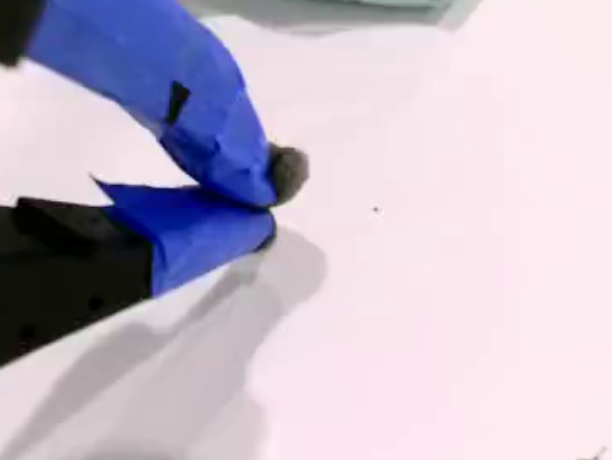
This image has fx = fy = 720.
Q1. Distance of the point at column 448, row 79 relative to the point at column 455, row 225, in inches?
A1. ~2.0 in

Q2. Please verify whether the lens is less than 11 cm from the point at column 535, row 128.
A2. No

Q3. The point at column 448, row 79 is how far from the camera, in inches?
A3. ~7.0 in

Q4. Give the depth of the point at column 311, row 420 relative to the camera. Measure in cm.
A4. ~13.0 cm

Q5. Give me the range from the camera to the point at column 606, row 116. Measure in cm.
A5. ~15.1 cm

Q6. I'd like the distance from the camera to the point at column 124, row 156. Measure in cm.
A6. ~19.7 cm

